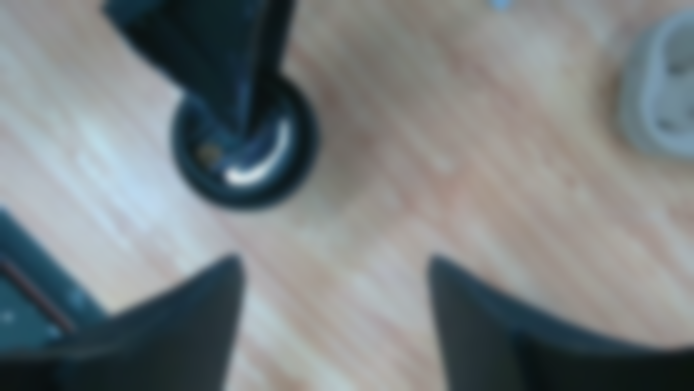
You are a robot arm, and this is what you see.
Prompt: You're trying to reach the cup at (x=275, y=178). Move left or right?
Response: My answer: left.

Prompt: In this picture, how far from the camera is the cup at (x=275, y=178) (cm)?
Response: Around 23.2 cm.

